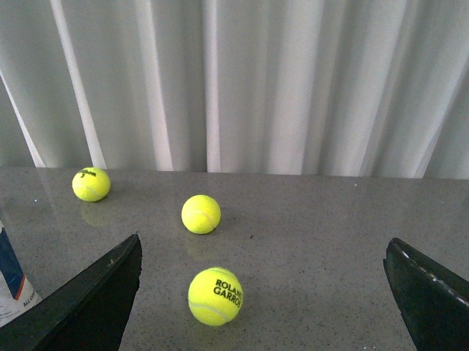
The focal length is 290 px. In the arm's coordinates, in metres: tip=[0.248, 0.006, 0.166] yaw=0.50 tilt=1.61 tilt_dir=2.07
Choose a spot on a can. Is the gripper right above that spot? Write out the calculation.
Can: at (11, 281)
Going straight down, the gripper lands: below the image
Gap right in the image ≈ -0.249 m
Gap up in the image ≈ 0.142 m
Image right, in the arm's axes = (cos(yaw), sin(yaw)) = (cos(0.50), sin(0.50)) = (0.878, 0.479)
Image up, in the arm's axes = (-sin(yaw), cos(yaw)) = (-0.479, 0.878)
Move = gap right · image right + gap up · image up = -0.249 · (0.878, 0.479) + 0.142 · (-0.479, 0.878) = (-0.287, 0.005) m
New position = tip + move = (0.248, 0.006) + (-0.287, 0.005) = (-0.039, 0.011) m
Length of the move = √((-0.287)² + 0.005²) = 0.287 m
Lined up (within 0.02 m)? 0.287 ≥ 0.02, so no
